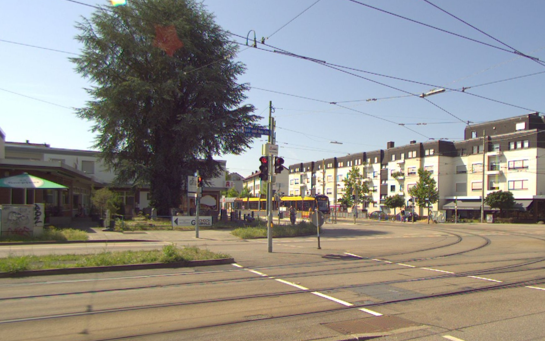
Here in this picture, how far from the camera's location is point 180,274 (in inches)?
358

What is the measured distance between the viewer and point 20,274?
8932mm

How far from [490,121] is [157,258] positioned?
6615 centimetres

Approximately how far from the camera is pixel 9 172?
22997 mm

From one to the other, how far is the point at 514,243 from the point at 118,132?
105 feet

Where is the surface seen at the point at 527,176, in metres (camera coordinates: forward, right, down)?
(55.49, 35.49, 0.78)

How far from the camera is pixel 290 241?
57.5 ft

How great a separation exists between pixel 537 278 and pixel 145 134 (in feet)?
97.1

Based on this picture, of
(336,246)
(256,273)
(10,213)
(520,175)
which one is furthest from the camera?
(520,175)

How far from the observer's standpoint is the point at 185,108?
34.7 metres

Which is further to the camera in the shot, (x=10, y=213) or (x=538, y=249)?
(x=10, y=213)

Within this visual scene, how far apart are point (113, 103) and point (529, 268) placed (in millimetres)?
29222

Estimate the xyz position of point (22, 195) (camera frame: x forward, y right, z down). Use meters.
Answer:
(23.80, -13.82, 1.40)

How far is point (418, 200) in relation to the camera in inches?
2259

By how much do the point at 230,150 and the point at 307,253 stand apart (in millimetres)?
26897

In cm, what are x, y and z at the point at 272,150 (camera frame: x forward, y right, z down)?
(1449, 2, -64)

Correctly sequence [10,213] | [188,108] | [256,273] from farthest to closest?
[188,108] → [10,213] → [256,273]

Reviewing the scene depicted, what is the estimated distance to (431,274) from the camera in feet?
30.2

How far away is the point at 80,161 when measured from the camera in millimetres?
45586

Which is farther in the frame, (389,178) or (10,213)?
(389,178)

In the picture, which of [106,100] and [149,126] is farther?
[149,126]

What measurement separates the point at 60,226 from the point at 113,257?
1432cm

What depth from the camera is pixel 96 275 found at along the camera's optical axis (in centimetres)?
890
